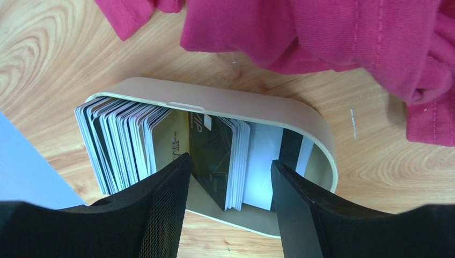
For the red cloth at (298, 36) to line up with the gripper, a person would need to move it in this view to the left.
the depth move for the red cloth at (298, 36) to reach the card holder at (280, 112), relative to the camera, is farther
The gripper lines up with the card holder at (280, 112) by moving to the right.
